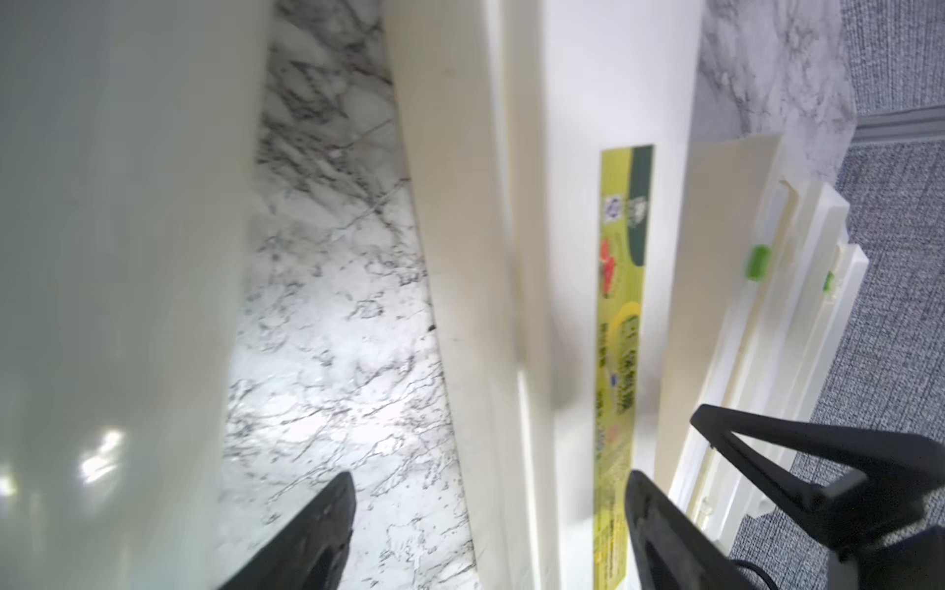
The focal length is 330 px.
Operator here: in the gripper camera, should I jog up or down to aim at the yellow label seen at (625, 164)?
up

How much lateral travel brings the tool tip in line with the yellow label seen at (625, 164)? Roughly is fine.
right 42 millimetres

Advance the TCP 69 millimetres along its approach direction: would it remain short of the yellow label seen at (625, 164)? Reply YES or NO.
NO

